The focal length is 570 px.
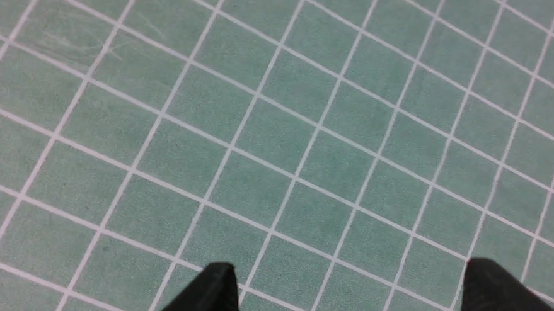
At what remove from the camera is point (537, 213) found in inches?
16.67

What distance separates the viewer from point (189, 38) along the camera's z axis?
0.380m

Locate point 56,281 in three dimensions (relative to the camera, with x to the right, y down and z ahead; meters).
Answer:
(-0.126, 0.073, 0.345)

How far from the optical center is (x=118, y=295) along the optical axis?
351 millimetres

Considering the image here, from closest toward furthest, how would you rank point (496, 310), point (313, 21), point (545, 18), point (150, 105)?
point (496, 310), point (150, 105), point (313, 21), point (545, 18)

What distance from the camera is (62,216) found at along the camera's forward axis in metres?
0.350

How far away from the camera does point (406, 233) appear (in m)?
0.396

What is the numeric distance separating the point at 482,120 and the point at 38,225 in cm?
31.0

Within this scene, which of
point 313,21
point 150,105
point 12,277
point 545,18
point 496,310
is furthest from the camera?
point 545,18

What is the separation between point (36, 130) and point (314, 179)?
0.172 meters

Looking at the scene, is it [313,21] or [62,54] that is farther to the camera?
[313,21]

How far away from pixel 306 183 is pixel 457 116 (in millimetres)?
130

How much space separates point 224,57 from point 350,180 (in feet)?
0.388

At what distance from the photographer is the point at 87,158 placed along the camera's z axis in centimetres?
35.7

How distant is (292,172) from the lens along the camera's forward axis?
1.259ft

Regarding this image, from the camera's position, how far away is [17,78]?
354mm

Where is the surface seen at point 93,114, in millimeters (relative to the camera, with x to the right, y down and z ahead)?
(-111, -25, 361)

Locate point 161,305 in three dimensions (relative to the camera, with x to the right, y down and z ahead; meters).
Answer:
(-0.069, 0.090, 0.355)

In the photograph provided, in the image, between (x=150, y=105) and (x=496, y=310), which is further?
(x=150, y=105)

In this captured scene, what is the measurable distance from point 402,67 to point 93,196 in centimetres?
22.7

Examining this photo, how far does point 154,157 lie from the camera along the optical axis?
36.5cm

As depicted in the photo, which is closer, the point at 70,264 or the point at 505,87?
the point at 70,264

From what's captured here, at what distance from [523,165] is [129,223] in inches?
11.36
